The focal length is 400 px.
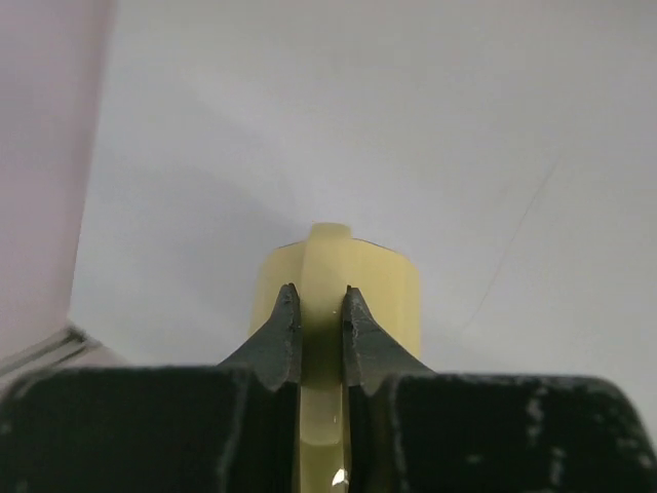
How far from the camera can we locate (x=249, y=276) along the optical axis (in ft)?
1.208

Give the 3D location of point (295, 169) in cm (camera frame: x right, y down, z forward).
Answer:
(-3.0, -6.4, 32.2)

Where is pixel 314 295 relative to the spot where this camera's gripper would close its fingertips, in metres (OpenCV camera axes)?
(-0.004, -0.003, -0.023)

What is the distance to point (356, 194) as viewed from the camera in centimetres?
31.0

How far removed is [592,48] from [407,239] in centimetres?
16.4

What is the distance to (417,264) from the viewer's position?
0.309 metres

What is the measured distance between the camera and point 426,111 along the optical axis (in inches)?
10.86

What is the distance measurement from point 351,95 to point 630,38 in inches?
6.65

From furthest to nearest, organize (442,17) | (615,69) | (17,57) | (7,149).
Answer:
(7,149) > (17,57) > (442,17) > (615,69)

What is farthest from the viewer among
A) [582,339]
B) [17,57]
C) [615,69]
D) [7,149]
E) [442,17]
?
[7,149]

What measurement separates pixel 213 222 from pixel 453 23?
24.8 centimetres

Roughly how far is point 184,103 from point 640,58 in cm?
32.4

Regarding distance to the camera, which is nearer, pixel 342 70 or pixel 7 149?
pixel 342 70

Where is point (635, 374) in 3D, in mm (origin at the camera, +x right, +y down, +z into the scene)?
(211, 87, 276)

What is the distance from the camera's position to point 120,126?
1.223ft

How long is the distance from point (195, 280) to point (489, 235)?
0.272 meters

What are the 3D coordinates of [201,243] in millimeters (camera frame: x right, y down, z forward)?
(-123, -5, 378)

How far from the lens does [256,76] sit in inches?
12.29

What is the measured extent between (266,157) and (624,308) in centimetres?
28.2

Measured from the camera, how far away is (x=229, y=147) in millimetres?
338

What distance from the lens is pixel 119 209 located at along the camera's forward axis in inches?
15.81

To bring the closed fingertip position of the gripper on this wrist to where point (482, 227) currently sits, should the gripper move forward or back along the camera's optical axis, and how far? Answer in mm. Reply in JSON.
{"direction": "forward", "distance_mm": 135}

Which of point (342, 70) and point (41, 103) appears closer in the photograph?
point (342, 70)

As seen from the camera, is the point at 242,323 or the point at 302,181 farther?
the point at 242,323

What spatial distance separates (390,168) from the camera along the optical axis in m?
0.296

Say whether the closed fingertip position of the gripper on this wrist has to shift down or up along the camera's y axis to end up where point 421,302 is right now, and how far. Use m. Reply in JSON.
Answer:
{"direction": "down", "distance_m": 0.024}

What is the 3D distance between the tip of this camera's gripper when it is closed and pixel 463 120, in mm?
183
